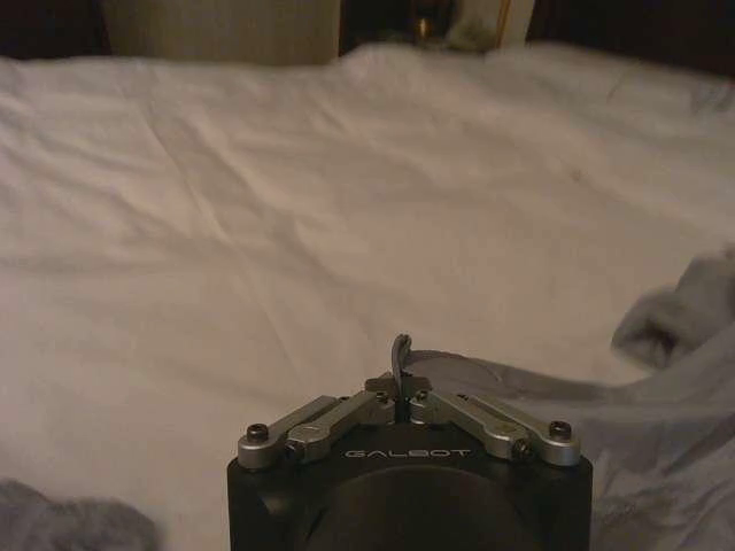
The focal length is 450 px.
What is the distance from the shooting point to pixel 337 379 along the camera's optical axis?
35.9 centimetres

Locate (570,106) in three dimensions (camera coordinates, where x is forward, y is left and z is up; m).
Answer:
(0.936, -0.417, 0.363)

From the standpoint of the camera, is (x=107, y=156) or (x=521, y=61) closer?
(x=107, y=156)

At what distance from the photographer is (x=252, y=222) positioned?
1.744ft

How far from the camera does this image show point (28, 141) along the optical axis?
678mm

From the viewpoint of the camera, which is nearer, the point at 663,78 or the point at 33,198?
the point at 33,198

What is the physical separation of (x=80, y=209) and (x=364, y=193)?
13.62 inches

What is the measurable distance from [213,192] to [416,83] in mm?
802

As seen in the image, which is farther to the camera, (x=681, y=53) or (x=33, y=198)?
(x=681, y=53)

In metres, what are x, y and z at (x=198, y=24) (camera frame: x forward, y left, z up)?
(2.852, 1.089, 1.625)

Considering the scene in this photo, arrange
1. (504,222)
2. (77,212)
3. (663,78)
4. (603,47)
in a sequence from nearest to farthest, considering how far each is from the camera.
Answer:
(77,212) → (504,222) → (663,78) → (603,47)

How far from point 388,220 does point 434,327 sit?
0.184 m

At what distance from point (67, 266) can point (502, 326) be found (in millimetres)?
415

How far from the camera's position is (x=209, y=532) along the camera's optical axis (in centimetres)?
25.3

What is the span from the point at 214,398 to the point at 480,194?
486mm

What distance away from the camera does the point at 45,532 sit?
206mm

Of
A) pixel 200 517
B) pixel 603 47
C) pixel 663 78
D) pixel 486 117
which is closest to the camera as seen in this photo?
pixel 200 517

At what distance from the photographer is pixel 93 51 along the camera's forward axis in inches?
87.42

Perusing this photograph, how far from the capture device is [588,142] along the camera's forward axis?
2.646 feet

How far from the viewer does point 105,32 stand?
2.228 metres

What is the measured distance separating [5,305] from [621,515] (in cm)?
46.9

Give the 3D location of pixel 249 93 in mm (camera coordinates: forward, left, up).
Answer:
(1066, 283, 442)

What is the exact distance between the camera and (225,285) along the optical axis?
416mm
